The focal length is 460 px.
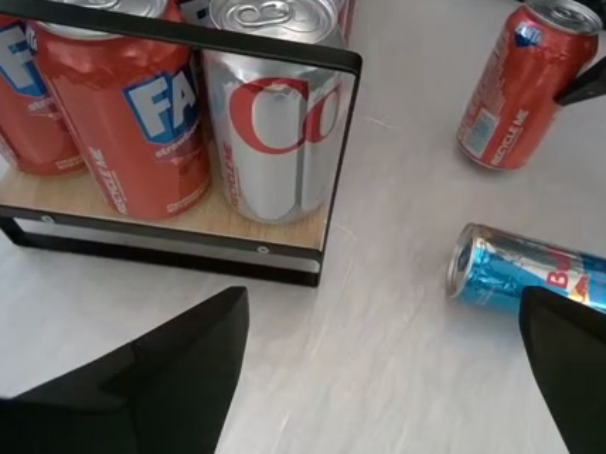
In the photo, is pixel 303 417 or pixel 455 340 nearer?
pixel 303 417

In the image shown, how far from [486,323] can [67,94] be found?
272mm

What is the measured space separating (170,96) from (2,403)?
178 mm

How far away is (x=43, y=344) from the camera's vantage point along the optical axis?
28.0 centimetres

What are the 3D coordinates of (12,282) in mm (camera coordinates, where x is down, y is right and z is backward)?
(35, -182, -300)

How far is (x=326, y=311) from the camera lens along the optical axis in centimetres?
29.9

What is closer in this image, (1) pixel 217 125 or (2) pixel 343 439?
(1) pixel 217 125

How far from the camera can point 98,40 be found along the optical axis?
6.87 inches

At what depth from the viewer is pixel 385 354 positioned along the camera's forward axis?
286 millimetres

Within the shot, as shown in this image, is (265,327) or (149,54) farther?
(265,327)

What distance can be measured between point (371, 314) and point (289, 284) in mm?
58

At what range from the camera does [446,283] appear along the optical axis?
315 millimetres

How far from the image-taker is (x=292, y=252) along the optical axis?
27.5cm

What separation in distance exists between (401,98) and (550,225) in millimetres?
172

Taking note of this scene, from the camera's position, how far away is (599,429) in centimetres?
7.4

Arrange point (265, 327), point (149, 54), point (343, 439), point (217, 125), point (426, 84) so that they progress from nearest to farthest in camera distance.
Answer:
point (149, 54) → point (217, 125) → point (343, 439) → point (265, 327) → point (426, 84)

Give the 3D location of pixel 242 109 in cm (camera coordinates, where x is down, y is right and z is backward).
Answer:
(-5.1, -2.6, -20.0)

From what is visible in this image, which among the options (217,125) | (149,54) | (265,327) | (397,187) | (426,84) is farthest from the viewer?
(426,84)

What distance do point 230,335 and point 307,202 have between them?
0.178 m

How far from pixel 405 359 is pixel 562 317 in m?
0.212

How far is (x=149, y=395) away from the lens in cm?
6.4

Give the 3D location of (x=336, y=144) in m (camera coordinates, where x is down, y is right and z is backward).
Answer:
(-0.042, 0.017, -0.233)

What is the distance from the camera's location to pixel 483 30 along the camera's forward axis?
19.20 inches
